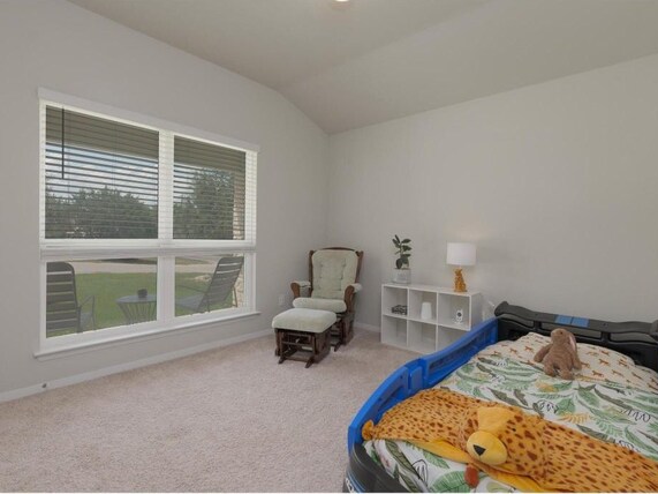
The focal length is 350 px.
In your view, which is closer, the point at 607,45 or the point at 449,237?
the point at 607,45

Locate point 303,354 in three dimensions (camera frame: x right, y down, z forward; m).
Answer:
(-0.24, 1.01, 3.32)

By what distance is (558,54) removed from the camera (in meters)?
2.74

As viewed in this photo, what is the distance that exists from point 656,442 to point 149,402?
270cm

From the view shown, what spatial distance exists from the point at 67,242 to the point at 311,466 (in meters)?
2.36

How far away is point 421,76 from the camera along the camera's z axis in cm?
333

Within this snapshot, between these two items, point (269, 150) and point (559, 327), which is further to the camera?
point (269, 150)

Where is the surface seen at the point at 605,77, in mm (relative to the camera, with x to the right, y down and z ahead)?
(2172, -1326, 2758)

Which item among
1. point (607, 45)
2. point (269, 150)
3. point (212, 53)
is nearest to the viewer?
point (607, 45)

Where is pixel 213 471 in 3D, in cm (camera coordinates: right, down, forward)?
(-55, 107, 169)

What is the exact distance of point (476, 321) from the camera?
3348 mm

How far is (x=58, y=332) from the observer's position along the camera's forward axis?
2669 millimetres

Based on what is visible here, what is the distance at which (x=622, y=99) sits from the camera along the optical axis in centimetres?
269

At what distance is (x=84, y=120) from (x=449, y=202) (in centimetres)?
330

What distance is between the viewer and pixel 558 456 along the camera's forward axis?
1290 mm

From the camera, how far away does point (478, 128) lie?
344cm

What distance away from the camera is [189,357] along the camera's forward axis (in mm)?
3253

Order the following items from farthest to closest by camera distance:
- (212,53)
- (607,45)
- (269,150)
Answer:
1. (269,150)
2. (212,53)
3. (607,45)

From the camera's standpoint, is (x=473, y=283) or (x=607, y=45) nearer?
(x=607, y=45)

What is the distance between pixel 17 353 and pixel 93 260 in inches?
30.4

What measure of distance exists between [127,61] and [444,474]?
3.48m

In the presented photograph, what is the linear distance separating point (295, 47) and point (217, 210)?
1.69 meters

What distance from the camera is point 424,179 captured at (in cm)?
383
